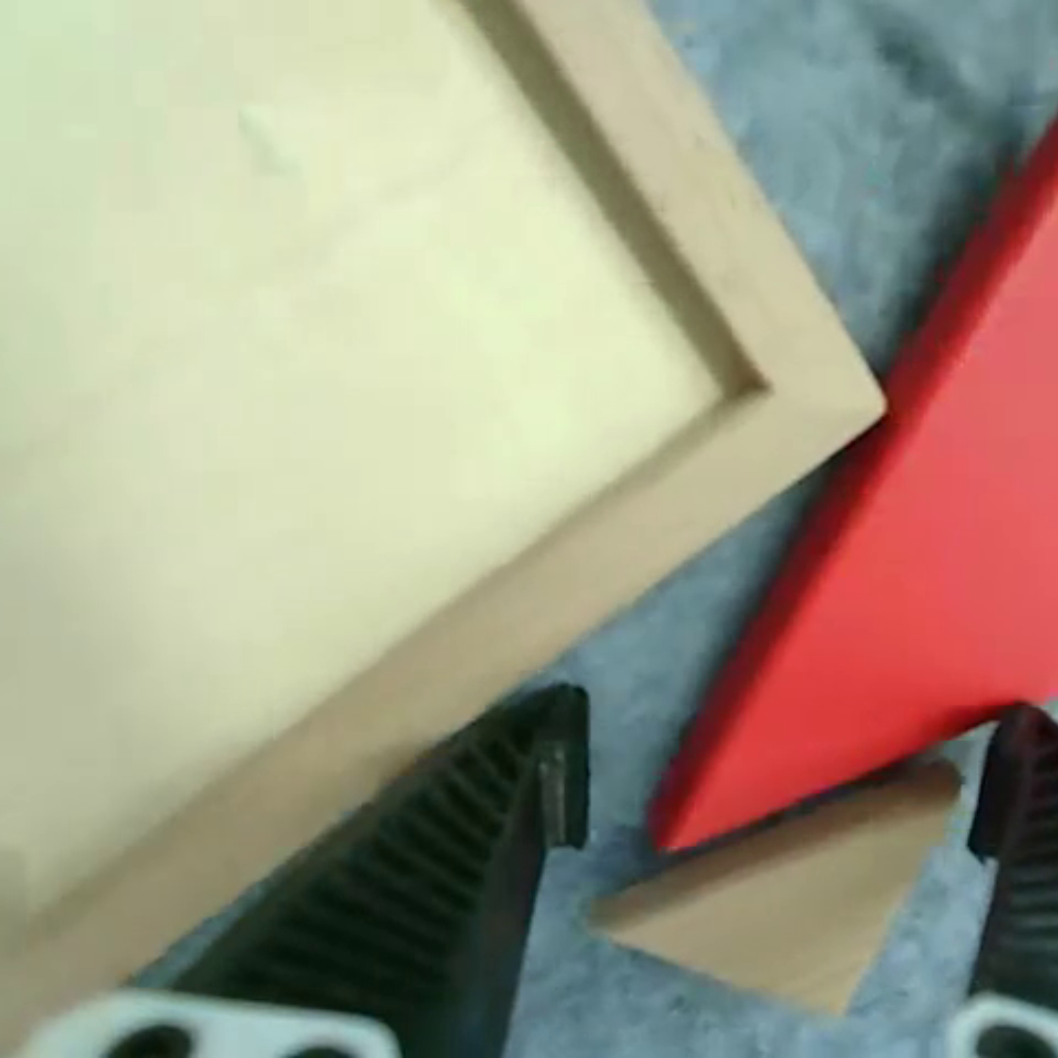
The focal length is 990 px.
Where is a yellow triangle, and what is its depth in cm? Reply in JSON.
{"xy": [781, 913], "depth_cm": 12.1}
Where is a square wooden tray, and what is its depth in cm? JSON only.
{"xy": [358, 325], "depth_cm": 10.5}
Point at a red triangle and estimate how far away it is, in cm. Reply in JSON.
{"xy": [986, 556], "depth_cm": 11.2}
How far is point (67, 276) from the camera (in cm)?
9.9
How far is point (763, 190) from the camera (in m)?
0.108
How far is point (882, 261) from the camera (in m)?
0.112
